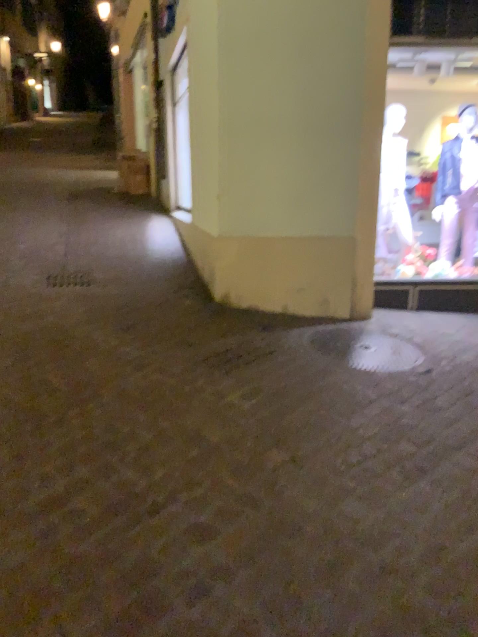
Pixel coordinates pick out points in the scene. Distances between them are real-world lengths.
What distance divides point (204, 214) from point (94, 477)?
2.87 m

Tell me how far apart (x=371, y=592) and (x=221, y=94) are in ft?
10.8

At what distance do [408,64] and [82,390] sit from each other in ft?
11.7

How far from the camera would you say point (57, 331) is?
11.2 ft

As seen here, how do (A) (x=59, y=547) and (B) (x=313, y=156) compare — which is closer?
(A) (x=59, y=547)

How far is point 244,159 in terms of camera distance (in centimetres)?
387

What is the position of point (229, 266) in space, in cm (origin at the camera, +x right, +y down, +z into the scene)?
(-7, -34, 400)

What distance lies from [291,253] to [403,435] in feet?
6.21

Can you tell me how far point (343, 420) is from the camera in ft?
8.33

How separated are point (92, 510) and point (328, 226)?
2.76 m

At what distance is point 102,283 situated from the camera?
4434mm

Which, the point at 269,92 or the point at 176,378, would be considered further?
the point at 269,92

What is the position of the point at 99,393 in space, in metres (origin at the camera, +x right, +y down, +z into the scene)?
(-0.69, 0.41, 2.66)

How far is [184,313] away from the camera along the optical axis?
3838mm

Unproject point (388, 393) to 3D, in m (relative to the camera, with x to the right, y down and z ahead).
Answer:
(0.80, 0.44, 2.85)

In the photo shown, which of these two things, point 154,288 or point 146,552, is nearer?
point 146,552

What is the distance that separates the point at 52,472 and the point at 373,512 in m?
1.21

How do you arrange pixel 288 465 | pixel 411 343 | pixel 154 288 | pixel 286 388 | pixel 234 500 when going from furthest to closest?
1. pixel 154 288
2. pixel 411 343
3. pixel 286 388
4. pixel 288 465
5. pixel 234 500

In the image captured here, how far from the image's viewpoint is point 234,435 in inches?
93.2

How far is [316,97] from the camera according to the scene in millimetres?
3758

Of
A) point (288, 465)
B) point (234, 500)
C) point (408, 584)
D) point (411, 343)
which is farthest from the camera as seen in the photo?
point (411, 343)

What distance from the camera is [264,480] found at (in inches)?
81.4

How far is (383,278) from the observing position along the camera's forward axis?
4.67m
